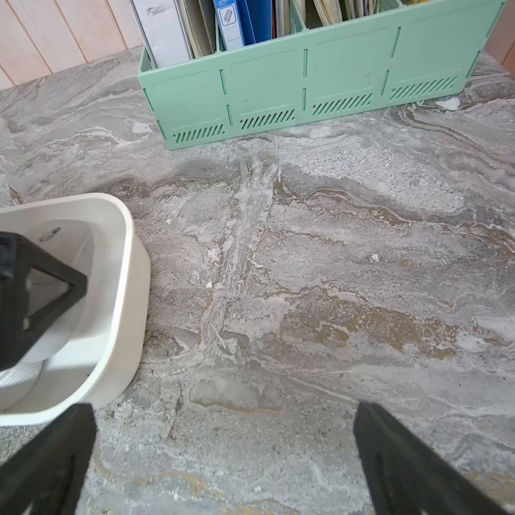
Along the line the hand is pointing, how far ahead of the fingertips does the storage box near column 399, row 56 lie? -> 26.2 centimetres
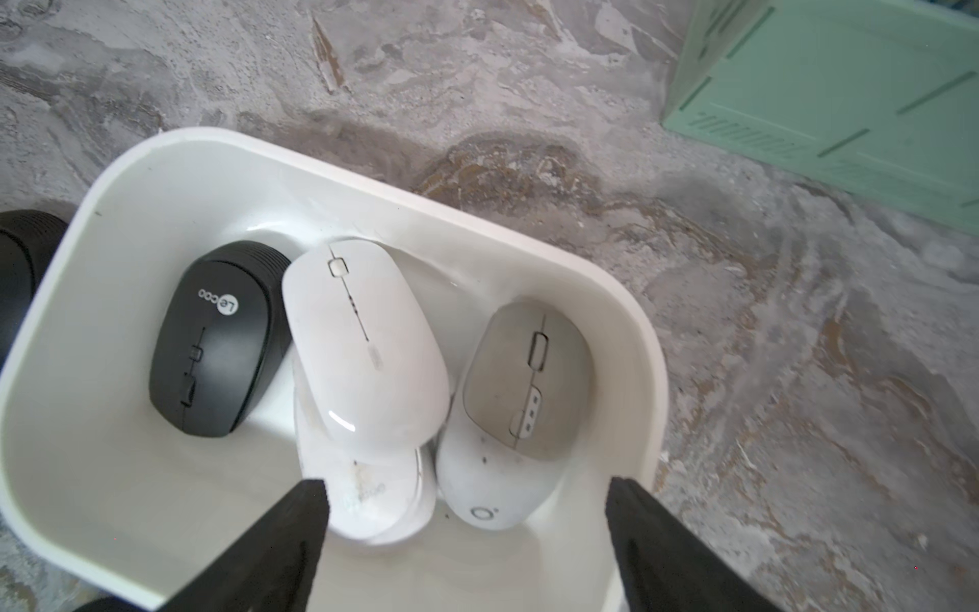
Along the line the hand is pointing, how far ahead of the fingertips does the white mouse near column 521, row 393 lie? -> 6.3 centimetres
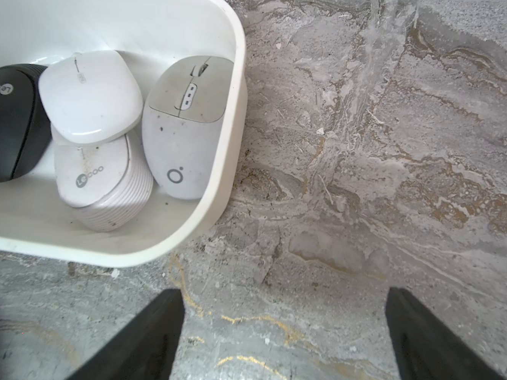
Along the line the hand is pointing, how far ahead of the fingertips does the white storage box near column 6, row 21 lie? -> 16.6 centimetres
